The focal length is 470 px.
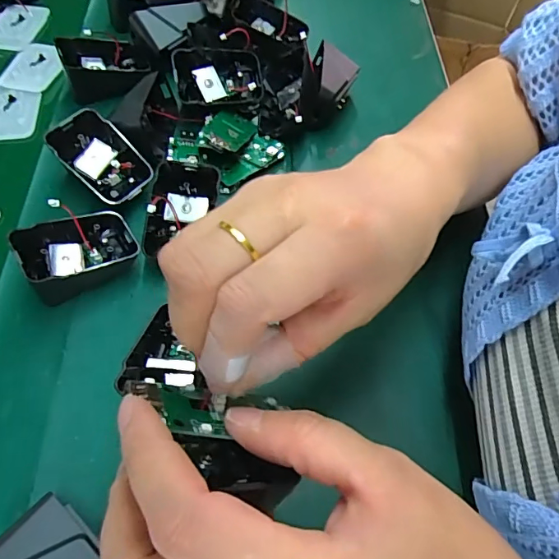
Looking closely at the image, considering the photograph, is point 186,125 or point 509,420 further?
point 186,125

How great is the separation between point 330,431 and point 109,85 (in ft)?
1.137

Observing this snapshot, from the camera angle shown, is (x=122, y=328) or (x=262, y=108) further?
(x=262, y=108)

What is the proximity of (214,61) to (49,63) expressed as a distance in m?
0.157

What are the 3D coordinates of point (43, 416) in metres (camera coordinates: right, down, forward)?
(-0.133, 0.077, 0.262)

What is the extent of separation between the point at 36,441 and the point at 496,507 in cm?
23.2

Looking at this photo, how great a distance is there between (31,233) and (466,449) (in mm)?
284

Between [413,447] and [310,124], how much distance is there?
10.16 inches

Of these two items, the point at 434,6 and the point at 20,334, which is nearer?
the point at 20,334

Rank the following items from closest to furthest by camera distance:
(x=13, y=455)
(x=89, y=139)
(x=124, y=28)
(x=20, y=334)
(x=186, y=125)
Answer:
(x=13, y=455)
(x=20, y=334)
(x=89, y=139)
(x=186, y=125)
(x=124, y=28)

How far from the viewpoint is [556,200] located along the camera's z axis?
21.4cm

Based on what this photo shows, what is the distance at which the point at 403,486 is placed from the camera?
135 millimetres

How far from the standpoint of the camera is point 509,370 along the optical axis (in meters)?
0.217

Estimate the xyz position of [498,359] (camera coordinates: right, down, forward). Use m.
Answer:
(0.105, 0.038, 0.223)

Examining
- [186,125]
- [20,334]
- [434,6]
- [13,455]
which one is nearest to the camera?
[13,455]

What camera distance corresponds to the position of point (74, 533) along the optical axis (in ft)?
0.680

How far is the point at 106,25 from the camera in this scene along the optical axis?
1.503 ft

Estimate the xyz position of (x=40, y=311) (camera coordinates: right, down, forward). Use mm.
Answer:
(-150, 20, 293)

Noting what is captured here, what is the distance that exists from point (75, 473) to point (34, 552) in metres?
0.052

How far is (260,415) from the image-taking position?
155 mm

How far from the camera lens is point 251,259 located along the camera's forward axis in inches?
5.69

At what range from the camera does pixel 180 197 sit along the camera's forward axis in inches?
12.59

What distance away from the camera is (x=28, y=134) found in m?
0.377
